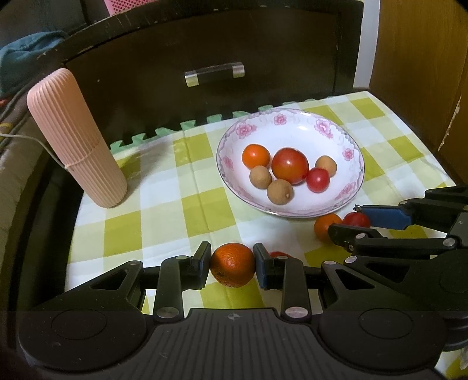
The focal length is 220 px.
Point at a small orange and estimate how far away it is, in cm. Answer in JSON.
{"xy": [232, 269], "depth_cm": 13.3}
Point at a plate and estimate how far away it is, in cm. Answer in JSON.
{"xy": [292, 131], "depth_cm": 30.7}
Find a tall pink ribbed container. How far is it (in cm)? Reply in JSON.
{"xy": [77, 140], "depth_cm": 17.8}
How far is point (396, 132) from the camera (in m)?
0.30
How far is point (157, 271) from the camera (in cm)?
9.5
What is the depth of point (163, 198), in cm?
27.3
